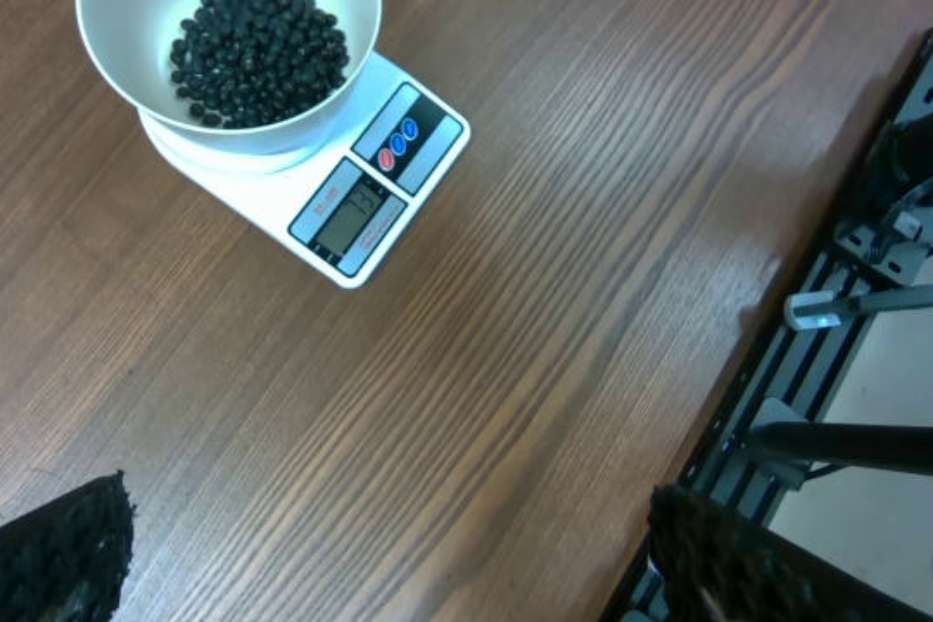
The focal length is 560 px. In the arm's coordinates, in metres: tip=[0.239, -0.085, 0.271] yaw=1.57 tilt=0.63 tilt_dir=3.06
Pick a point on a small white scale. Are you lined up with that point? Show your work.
Small white scale: pixel (336, 206)
Going straight down, the gripper lands at: (376, 433)
Error right in the picture ~ -0.030 m
Error up in the picture ~ 0.151 m
Picture right, in the arm's axes = (cos(yaw), sin(yaw)) = (cos(1.57), sin(1.57)) = (0.001, 1.000)
Picture up, in the arm's axes = (-sin(yaw), cos(yaw)) = (-1.000, 0.001)
Move = error right * picture right + error up * picture up = -0.030 * (0.001, 1.000) + 0.151 * (-1.000, 0.001) = (-0.151, -0.030) m
Goal = tip + move = (0.239, -0.085) + (-0.151, -0.030) = (0.088, -0.115) m
Distance to move = sqrt((-0.151)**2 + (-0.030)**2) = 0.154 m
Lined up (within 0.02 m)? 0.154 >= 0.02, so no
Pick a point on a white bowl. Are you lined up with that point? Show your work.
White bowl: pixel (128, 26)
Going straight down, the gripper lands at: (376, 433)
Error right in the picture ~ -0.155 m
Error up in the picture ~ 0.243 m
Picture right, in the arm's axes = (cos(yaw), sin(yaw)) = (cos(1.57), sin(1.57)) = (0.001, 1.000)
Picture up, in the arm's axes = (-sin(yaw), cos(yaw)) = (-1.000, 0.001)
Move = error right * picture right + error up * picture up = -0.155 * (0.001, 1.000) + 0.243 * (-1.000, 0.001) = (-0.243, -0.155) m
Goal = tip + move = (0.239, -0.085) + (-0.243, -0.155) = (-0.004, -0.240) m
Distance to move = sqrt((-0.243)**2 + (-0.155)**2) = 0.288 m
Lined up (within 0.02 m)? 0.288 >= 0.02, so no
